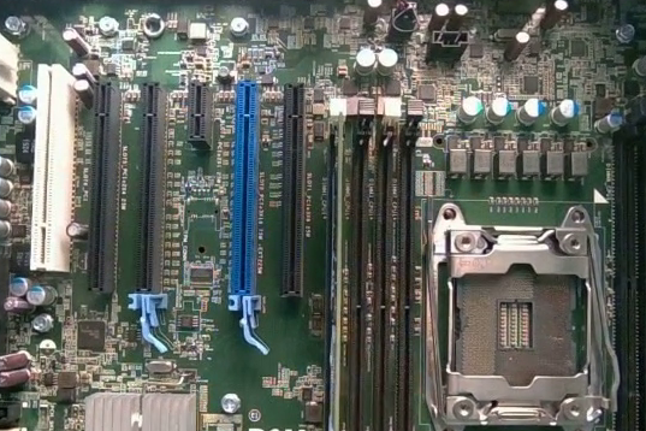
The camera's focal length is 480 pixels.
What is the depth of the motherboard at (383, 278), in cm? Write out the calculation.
True size ≈ 26.2 cm
Opposite edges: (12, 278), (617, 278)
Size in pixels = 617 - 12 = 605 px
Distance = focal length * true size / size in pixels = 480 * 26.2 / 605 = 20.8 cm
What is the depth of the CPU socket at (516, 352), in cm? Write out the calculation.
True size ≈ 8.4 cm
Opposite edges: (516, 226), (516, 425)
Size in pixels = 425 - 226 = 199 px
Distance = focal length * true size / size in pixels = 480 * 8.4 / 199 = 20.3 cm
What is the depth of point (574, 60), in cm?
20.8
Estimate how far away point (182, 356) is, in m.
0.204
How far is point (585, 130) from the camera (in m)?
0.207
